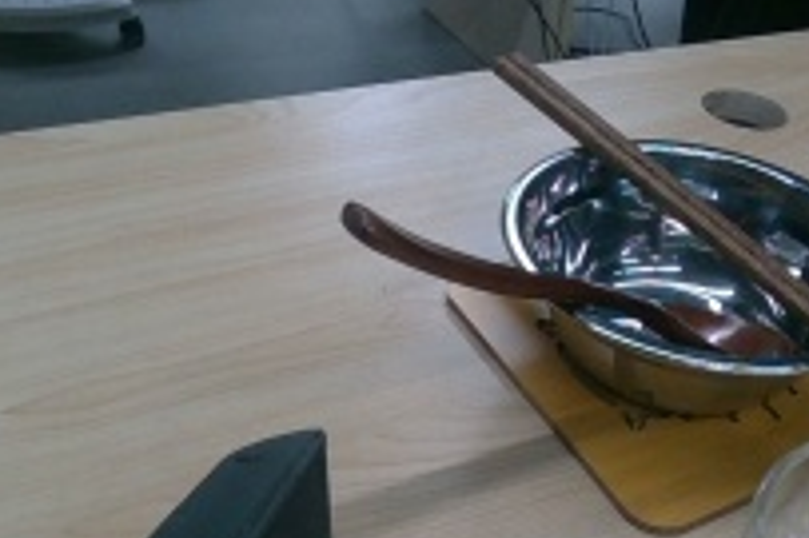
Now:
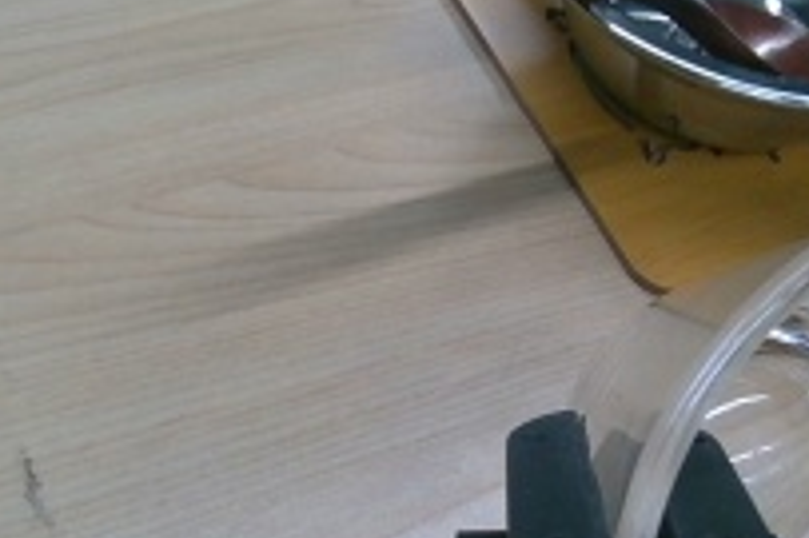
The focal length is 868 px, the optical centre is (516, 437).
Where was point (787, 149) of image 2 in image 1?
[743, 411]
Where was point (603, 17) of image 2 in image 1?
[585, 320]
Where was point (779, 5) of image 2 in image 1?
[720, 306]
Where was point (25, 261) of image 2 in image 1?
[121, 535]
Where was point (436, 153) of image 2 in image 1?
[457, 432]
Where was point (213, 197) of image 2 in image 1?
hidden
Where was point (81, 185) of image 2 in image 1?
[168, 473]
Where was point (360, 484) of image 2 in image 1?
out of view
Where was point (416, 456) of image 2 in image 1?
out of view
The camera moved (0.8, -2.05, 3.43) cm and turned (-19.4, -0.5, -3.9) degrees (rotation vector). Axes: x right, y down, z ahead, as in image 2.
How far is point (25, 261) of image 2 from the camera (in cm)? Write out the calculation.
Match in image 1: (121, 535)
Lens distortion: small
With the camera's turn undone = (121, 535) rotated by (19.4, 0.5, 3.9) degrees = (125, 210)
Shift in x = 125 - 25 = 100 px
Pixels from centre = 125 - 516 = -391 px
Depth = (focal length * move right - pixels from centre * move ahead) / shift = (868 * 0.8 - (-391) * 3.43) / 100 = (694.4 - (-1341.13)) / 100 = 2035.53 / 100 = 20.4 cm
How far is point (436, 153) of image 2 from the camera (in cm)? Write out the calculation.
Match in image 1: (457, 432)
Lens distortion: small
With the camera's turn undone = (457, 432) rotated by (19.4, 0.5, 3.9) degrees = (472, 122)
Shift in x = 472 - 436 = 36 px
Pixels from centre = 472 - 516 = -44 px
Depth = (focal length * move right - pixels from centre * move ahead) / shift = (868 * 0.8 - (-44) * 3.43) / 36 = (694.4 - (-150.92)) / 36 = 845.32 / 36 = 23.5 cm
